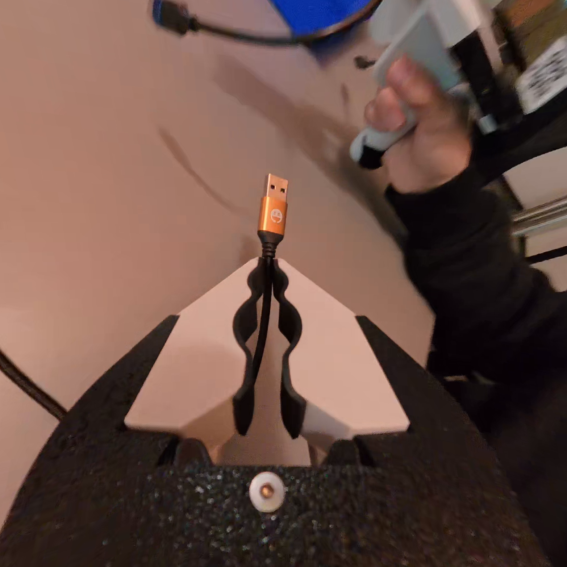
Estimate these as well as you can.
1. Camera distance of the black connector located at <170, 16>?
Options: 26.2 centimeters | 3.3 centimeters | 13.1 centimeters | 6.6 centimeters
13.1 centimeters
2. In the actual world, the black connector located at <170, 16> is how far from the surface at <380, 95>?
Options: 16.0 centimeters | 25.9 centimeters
16.0 centimeters
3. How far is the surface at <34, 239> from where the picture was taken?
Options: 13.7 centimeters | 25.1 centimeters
13.7 centimeters
